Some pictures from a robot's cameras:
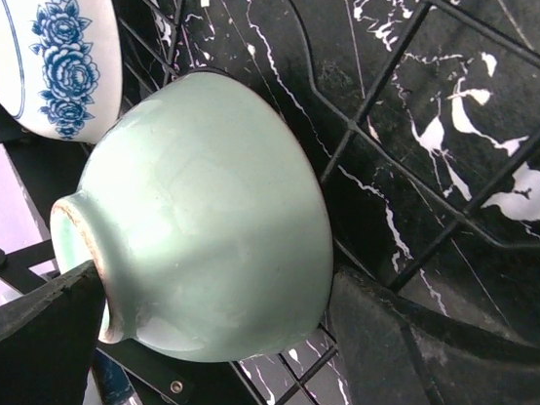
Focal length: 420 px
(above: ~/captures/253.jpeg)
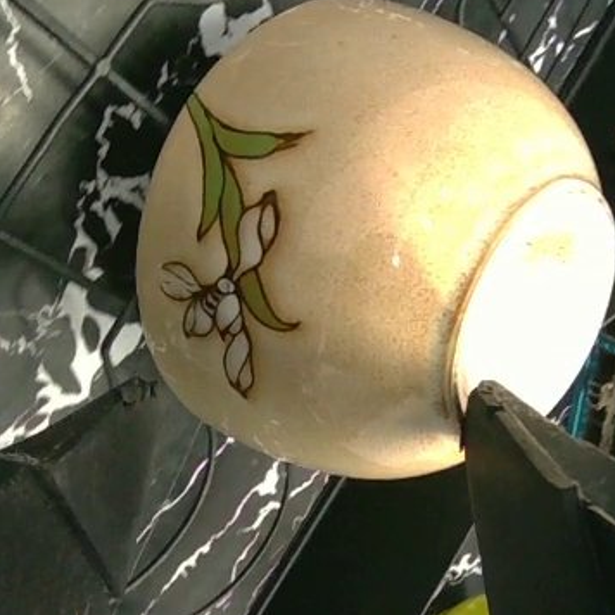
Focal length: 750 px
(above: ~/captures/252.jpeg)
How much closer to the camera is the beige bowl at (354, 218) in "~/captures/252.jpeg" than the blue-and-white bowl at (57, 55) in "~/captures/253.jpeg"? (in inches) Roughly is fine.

3

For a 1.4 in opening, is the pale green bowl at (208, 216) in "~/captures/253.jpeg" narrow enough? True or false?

False

